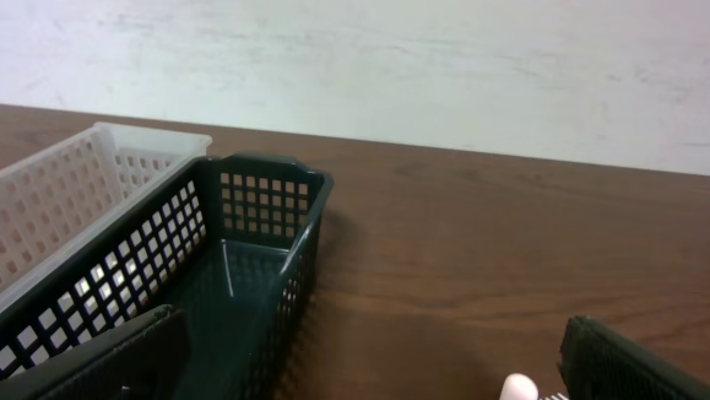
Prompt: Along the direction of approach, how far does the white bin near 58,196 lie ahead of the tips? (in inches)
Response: 9.8 in

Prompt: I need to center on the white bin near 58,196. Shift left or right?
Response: left

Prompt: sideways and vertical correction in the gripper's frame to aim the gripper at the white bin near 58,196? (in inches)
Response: 11.2 in left / 3.0 in down

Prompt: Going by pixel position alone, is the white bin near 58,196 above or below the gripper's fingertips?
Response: above

